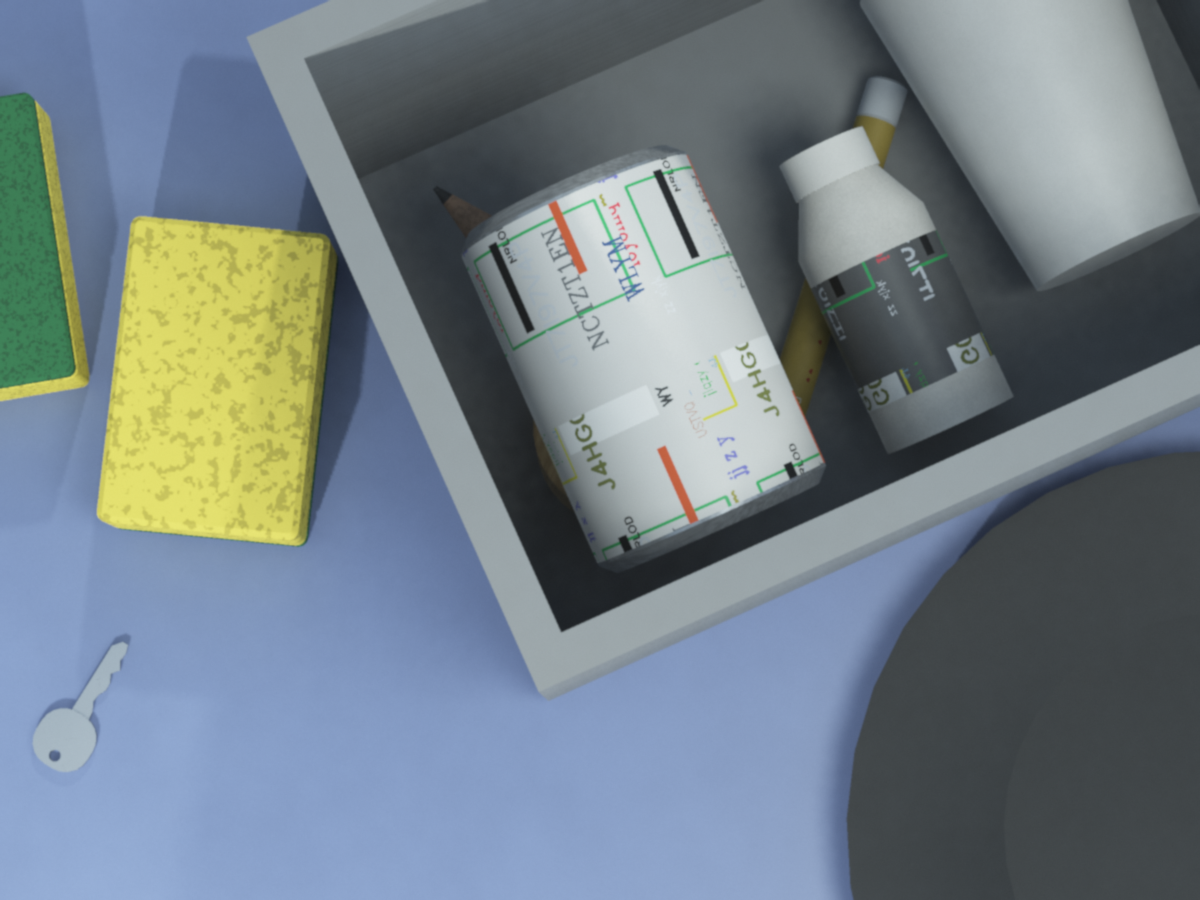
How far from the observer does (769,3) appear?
0.937 meters

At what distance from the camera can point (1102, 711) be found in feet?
2.987

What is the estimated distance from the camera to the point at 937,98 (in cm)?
88.0

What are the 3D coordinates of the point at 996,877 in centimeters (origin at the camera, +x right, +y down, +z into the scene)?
(13.1, 14.1, 90.3)

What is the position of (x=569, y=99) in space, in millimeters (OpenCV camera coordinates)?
(-10, -120, 933)

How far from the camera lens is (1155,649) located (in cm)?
91.3

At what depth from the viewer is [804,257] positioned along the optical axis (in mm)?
884

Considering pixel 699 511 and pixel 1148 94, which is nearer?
pixel 699 511

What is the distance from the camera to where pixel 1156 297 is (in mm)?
926

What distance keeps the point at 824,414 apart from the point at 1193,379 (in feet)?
0.620

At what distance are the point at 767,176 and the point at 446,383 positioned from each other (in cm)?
21.6

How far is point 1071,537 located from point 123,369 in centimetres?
31.7

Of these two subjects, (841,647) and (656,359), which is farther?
(841,647)

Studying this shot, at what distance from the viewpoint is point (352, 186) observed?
76.0 centimetres

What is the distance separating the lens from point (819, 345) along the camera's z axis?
911mm

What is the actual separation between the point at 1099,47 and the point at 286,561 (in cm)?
31.5
